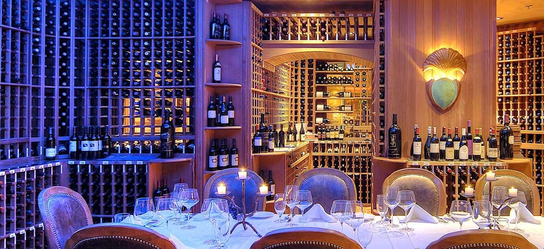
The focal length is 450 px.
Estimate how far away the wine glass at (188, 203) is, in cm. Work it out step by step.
Endpoints: (189, 188), (191, 229)
Physical span ≈ 22.7 cm
Apparent span = √((191 - 189)² + (229 - 188)²) = 41 px
Depth = focal length · physical span / apparent span = 450 · 22.7 / 41 = 249.1 cm
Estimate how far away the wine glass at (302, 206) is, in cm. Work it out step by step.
Endpoints: (305, 190), (302, 225)
Physical span ≈ 19.3 cm
Apparent span = √((305 - 302)² + (225 - 190)²) = 35 px
Depth = focal length · physical span / apparent span = 450 · 19.3 / 35 = 248.1 cm
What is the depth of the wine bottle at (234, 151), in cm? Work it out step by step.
Endpoints: (234, 138), (234, 167)
Physical span ≈ 31.2 cm
Apparent span = 167 - 138 = 29 px
Depth = focal length · physical span / apparent span = 450 · 31.2 / 29 = 484.1 cm
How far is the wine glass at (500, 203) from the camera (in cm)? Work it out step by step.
Endpoints: (500, 186), (498, 217)
Physical span ≈ 16.5 cm
Apparent span = √((500 - 498)² + (217 - 186)²) = 31 px
Depth = focal length · physical span / apparent span = 450 · 16.5 / 31 = 239.5 cm
